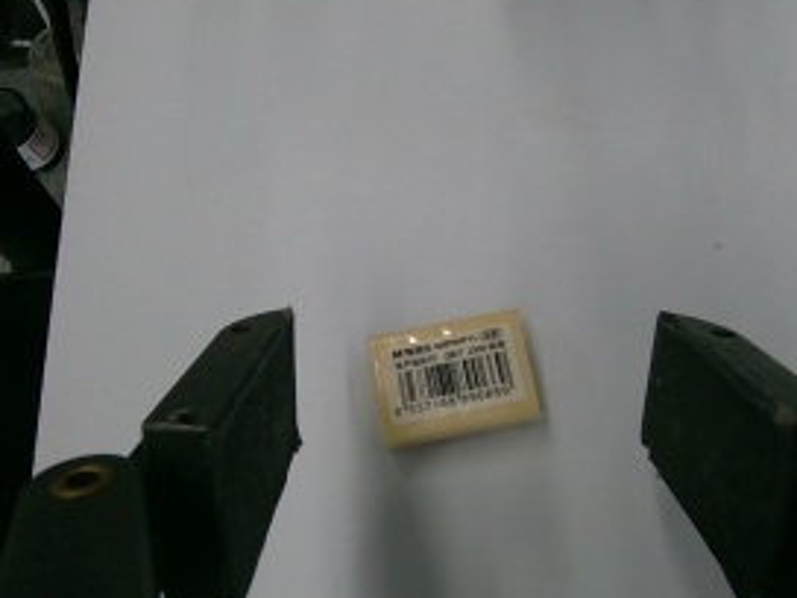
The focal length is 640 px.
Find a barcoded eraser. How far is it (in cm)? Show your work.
Position in the image: (449, 367)
Endpoints: (377, 393), (529, 363)
Size in the image = sqrt((529 - 377)^2 + (393 - 363)^2) = 155 px
True size ≈ 3.1 cm
Depth = focal length * true size / size in the image = 640 * 3.1 / 155 = 12.8 cm
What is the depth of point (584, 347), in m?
0.141
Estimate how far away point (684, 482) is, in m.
0.089
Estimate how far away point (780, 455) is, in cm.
6.8
